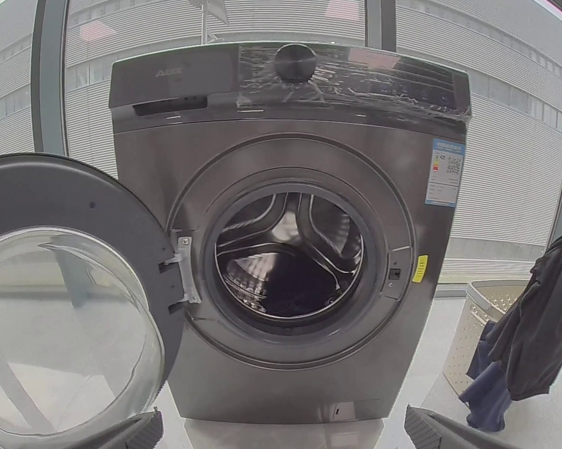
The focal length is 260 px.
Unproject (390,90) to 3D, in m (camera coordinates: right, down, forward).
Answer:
(0.161, -0.206, 0.363)

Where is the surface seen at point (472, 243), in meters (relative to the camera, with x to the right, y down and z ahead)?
(1.098, 0.062, 1.297)

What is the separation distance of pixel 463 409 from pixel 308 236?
0.73 meters

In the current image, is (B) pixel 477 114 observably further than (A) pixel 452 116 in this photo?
Yes

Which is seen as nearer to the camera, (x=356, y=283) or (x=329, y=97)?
(x=329, y=97)

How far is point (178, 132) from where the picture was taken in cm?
38.4

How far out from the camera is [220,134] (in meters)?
0.39

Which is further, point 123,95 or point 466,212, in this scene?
point 466,212

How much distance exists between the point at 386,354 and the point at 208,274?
0.41 m

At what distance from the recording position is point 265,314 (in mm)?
545

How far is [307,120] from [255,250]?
440 mm

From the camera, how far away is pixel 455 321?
1037 mm

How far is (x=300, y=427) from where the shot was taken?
55.2 cm

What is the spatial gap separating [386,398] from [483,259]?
1277mm

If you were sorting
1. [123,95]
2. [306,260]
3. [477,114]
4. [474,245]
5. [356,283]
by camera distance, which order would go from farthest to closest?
1. [474,245]
2. [477,114]
3. [306,260]
4. [356,283]
5. [123,95]

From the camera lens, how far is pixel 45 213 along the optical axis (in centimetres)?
23.4

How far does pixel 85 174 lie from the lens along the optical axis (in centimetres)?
27.3

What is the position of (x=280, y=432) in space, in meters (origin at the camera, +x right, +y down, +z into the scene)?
(-0.001, 0.540, 0.538)

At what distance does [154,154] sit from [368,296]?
44.7 centimetres

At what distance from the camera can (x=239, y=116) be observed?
38.0 centimetres

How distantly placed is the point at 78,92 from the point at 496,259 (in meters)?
2.49

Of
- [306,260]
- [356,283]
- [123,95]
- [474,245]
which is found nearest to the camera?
[123,95]

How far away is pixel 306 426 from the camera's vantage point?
0.56m
